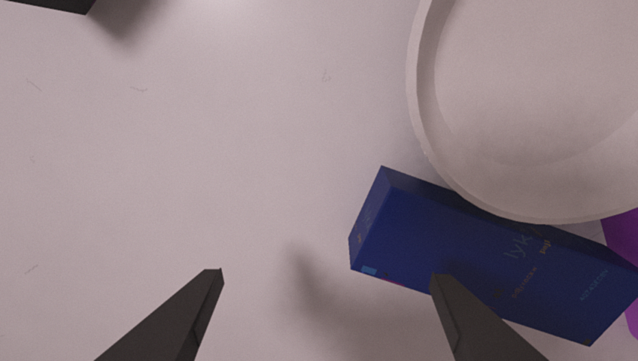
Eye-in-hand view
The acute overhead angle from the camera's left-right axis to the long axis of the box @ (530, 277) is 19 degrees.
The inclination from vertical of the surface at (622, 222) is 0 degrees.
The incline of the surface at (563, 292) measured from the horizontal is 0 degrees.
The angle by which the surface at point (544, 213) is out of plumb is 5 degrees.
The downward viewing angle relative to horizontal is 69 degrees.
